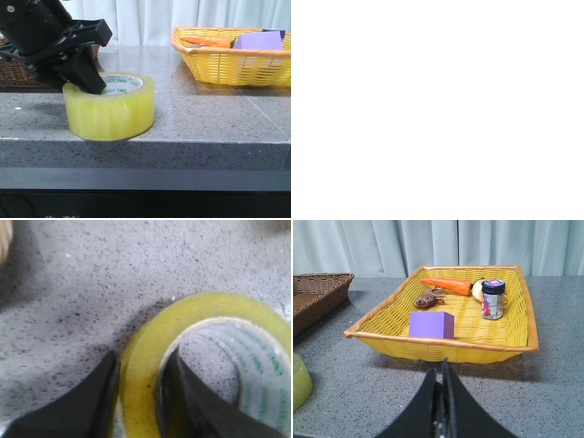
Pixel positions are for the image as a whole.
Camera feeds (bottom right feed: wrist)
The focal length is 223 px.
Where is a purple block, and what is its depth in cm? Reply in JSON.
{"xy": [431, 324], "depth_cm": 34.8}
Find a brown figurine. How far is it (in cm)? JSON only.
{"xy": [428, 299], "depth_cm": 55.0}
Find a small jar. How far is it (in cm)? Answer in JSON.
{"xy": [493, 298], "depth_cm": 46.2}
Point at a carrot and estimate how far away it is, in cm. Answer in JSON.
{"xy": [447, 286], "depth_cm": 60.8}
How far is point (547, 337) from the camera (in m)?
0.43
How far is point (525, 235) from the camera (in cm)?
69.6
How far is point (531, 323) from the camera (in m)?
0.35
